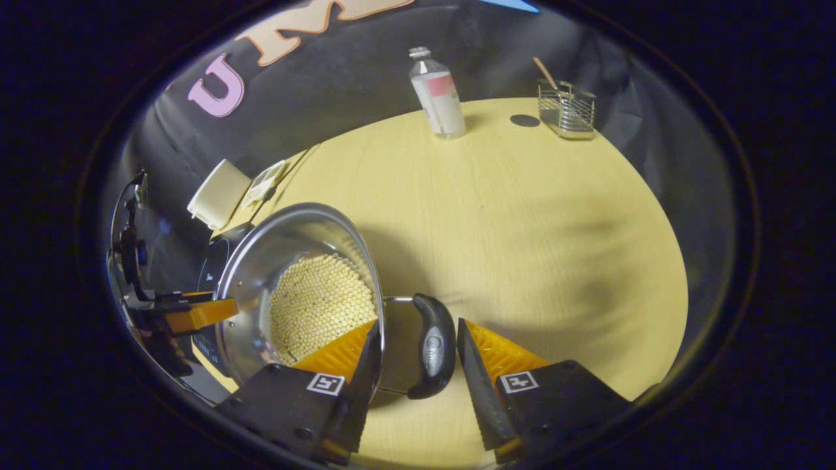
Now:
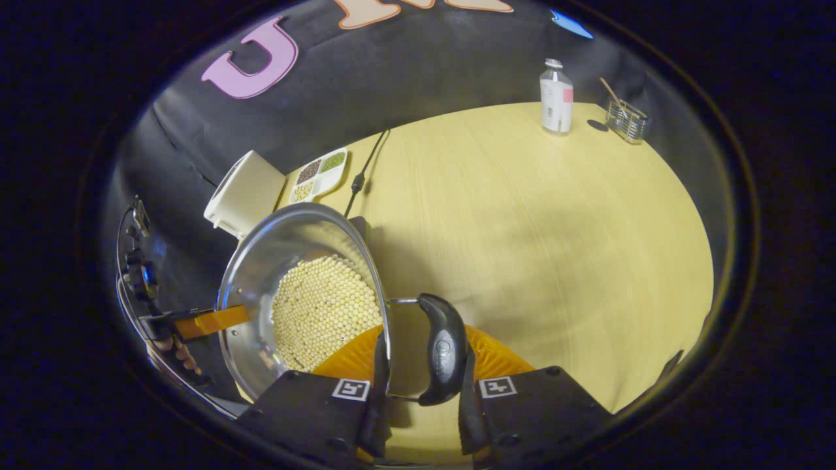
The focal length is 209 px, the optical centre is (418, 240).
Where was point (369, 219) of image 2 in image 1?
hidden
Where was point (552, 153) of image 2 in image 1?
[420, 160]
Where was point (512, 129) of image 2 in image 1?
[403, 137]
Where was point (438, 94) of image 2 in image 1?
[355, 107]
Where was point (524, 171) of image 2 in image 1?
[373, 183]
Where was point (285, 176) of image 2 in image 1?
[250, 180]
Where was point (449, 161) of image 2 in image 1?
[330, 175]
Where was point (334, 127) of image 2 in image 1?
[281, 141]
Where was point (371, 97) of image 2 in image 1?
[302, 116]
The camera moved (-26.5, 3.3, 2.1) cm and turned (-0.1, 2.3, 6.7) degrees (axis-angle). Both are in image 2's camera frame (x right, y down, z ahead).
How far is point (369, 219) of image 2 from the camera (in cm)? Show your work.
Match in image 1: hidden, so can't triangulate
Depth ≈ 34.4 cm
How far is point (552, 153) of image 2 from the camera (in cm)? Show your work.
Match in image 1: (420, 160)
Lens distortion: too large to triangulate
Depth ≈ 28.8 cm
